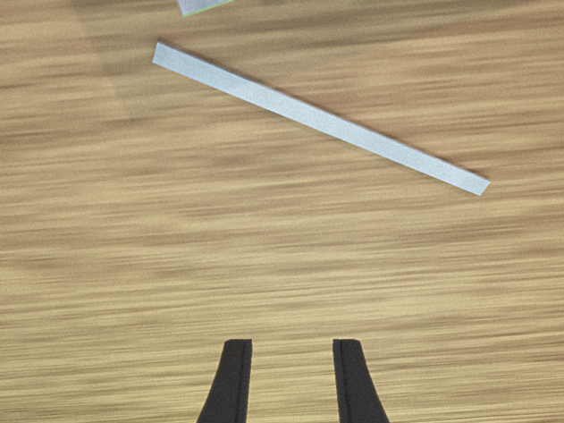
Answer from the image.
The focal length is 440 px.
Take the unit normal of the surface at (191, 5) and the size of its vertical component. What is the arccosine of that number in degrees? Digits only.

1

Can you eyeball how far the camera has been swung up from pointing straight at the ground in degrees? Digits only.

33

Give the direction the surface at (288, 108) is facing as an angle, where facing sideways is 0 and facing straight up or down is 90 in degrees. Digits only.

90

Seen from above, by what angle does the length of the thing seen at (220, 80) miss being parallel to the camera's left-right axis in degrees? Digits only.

23

